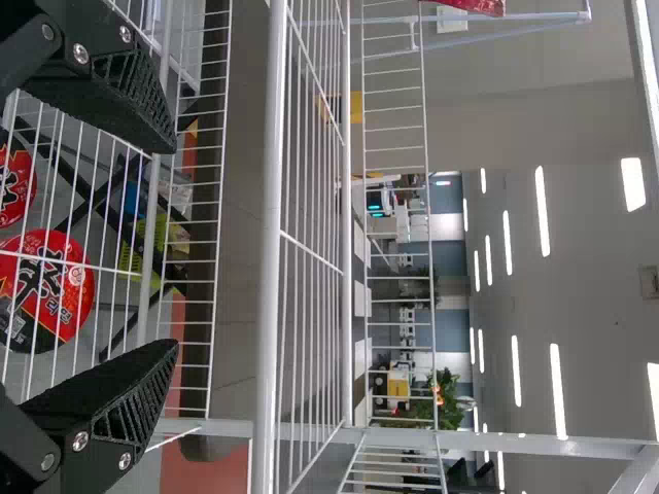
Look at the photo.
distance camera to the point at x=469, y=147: 1.917 m.
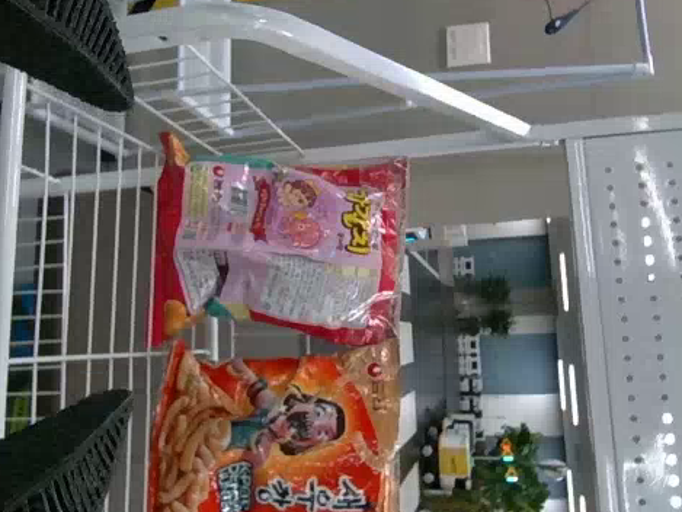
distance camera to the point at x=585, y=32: 1.482 m.
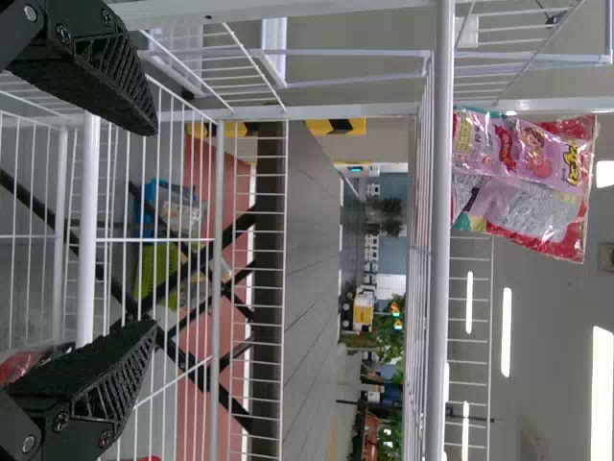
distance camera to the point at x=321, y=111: 0.516 m.
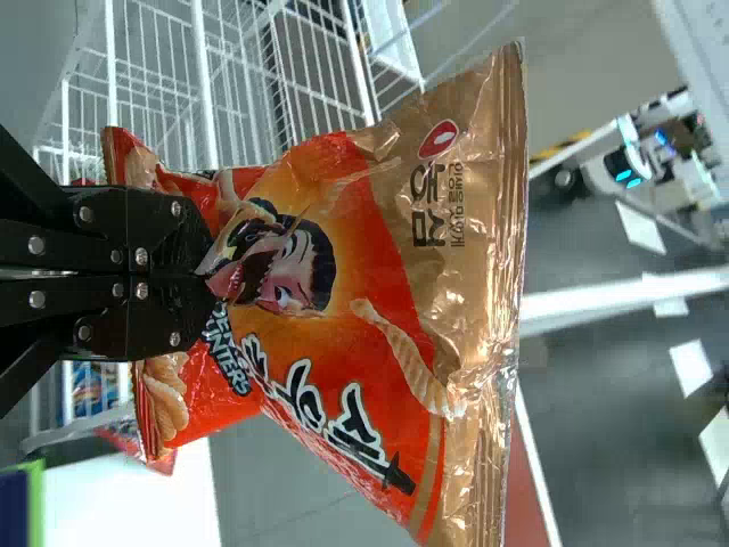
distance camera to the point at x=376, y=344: 0.139 m.
